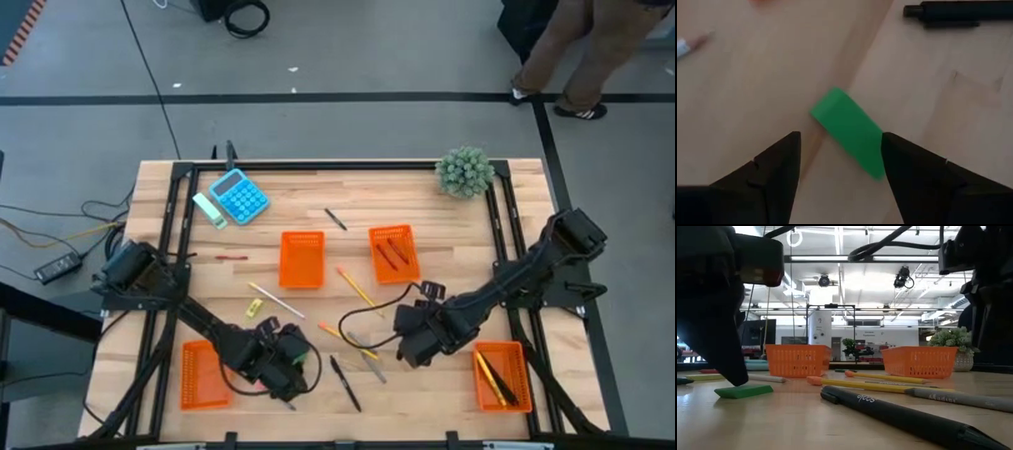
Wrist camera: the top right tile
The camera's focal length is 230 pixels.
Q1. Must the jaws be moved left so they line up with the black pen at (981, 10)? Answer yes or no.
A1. No

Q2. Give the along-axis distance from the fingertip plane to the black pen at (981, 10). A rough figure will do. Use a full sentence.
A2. Counting only the direction the gripper points, the black pen at (981, 10) is ahead of the jaw tips by 5 cm.

